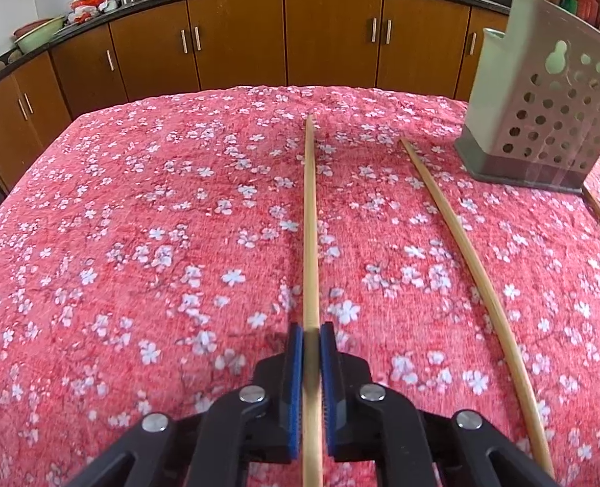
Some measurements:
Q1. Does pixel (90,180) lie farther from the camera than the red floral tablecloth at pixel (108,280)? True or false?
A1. true

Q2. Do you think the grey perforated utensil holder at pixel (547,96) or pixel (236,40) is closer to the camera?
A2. the grey perforated utensil holder at pixel (547,96)

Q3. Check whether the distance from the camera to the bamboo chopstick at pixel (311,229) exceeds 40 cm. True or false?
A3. false

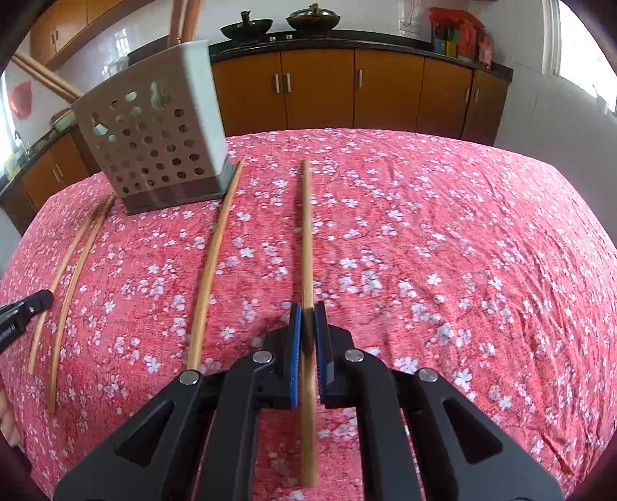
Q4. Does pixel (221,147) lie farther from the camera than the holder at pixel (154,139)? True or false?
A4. true

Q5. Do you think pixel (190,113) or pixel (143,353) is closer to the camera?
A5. pixel (143,353)

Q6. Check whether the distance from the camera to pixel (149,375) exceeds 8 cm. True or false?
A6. true

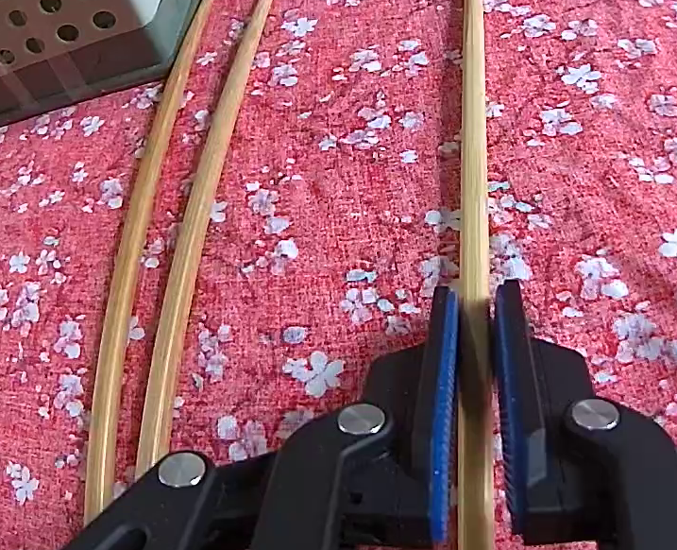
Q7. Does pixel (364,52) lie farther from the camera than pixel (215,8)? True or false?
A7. false

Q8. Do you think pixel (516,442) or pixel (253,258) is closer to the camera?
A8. pixel (516,442)

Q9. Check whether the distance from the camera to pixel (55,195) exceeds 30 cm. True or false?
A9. false

